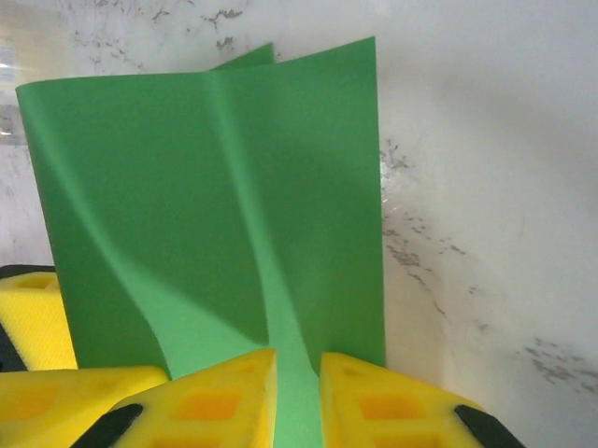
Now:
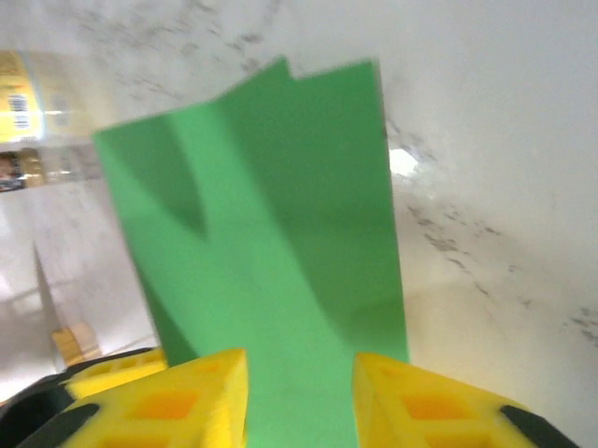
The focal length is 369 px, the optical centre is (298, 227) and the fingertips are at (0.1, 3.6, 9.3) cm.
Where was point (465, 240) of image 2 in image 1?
[428, 256]
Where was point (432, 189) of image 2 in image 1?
[399, 199]
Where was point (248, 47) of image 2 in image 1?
[224, 22]
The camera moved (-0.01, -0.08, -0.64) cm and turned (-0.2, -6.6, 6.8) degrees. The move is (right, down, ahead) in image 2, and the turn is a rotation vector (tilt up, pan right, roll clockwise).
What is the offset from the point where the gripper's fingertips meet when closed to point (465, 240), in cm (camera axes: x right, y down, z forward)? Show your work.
Match in image 1: (428, 256)
Lens distortion: small, but the point shifts too little to triangulate reliably
Depth by eye ≈ 7.4 cm
Right of the camera = (x - centre x) × depth / focal length = (465 - 298) × 7.4 / 369 = 3.3 cm
Down from the camera = (y - centre y) × depth / focal length = (240 - 227) × 7.4 / 369 = 0.3 cm
From the fingertips = (right, down, depth) - fingertips = (3.3, 0.3, 7.4) - (0.1, 3.6, 9.3) = (3.2, -3.3, -1.9) cm
Between the fingers? no
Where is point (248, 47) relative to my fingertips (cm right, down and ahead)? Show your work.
Match in image 1: (224, 22)
Lens distortion: small
With the camera's turn undone = (224, 22) rotated by (0.2, 6.6, -6.8) degrees = (244, 32)
Disparity in y = 32 - 47 = -15 px
Pixels from centre = 32 - 227 = -195 px
Depth = (focal length × move down - pixels from centre × move ahead) / disparity = (369 × (-0.08) - (-195) × (-0.64)) / (-15) = (-29.52 - 124.8) / (-15) = -154.32 / (-15) = 10.3 cm
Right of the camera = (x - centre x) × depth / focal length = (248 - 298) × 10.3 / 369 = -1.4 cm
Down from the camera = (y - centre y) × depth / focal length = (47 - 227) × 10.3 / 369 = -5.0 cm
From the fingertips = (right, down, depth) - fingertips = (-1.4, -5.0, 10.3) - (0.1, 3.6, 9.3) = (-1.5, -8.6, 1.0) cm
Between the fingers? no
